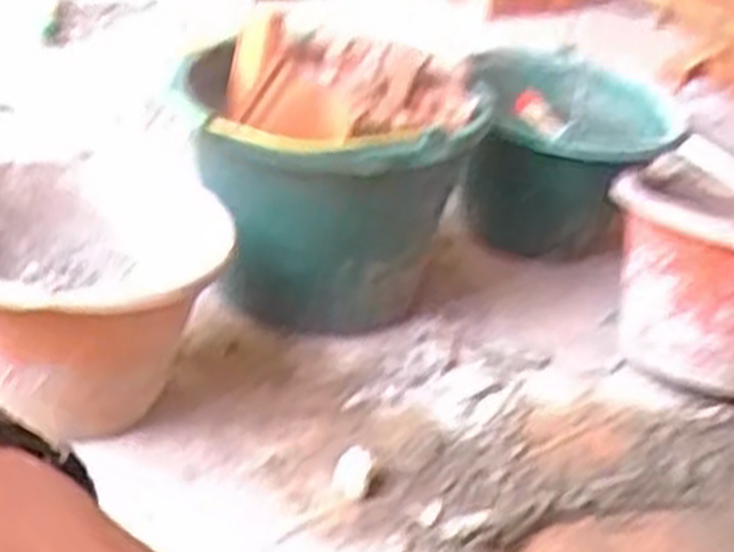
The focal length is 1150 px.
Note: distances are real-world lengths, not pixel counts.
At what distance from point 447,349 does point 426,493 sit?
18.8 cm

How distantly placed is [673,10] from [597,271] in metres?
1.014

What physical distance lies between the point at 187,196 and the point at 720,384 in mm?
746

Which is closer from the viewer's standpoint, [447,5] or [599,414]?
[599,414]

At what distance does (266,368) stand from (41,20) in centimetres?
122.9

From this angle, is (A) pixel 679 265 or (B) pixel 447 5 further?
(B) pixel 447 5

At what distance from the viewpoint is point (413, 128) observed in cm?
101.3

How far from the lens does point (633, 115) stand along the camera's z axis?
1.359 meters

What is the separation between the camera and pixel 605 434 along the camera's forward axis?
1.059m

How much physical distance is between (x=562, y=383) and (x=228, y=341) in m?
0.332

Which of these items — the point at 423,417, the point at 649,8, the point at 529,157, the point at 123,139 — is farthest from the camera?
the point at 649,8

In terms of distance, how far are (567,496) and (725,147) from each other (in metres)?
0.791

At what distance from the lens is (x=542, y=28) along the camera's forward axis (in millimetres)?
2197

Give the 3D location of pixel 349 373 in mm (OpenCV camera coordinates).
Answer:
(-17, 93, 1089)

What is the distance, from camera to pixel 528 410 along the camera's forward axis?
1.070m

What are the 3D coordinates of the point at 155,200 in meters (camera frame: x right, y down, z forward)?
(-0.281, -0.100, 1.530)

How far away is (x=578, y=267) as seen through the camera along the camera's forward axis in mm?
1312

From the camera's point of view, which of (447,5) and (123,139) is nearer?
(123,139)

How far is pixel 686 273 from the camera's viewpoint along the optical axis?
3.430 ft

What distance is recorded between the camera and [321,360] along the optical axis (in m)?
1.090

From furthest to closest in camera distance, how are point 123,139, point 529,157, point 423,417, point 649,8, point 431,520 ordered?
1. point 649,8
2. point 123,139
3. point 529,157
4. point 423,417
5. point 431,520

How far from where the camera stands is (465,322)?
3.834 feet

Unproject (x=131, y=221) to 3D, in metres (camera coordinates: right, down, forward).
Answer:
(-0.325, -0.074, 1.582)
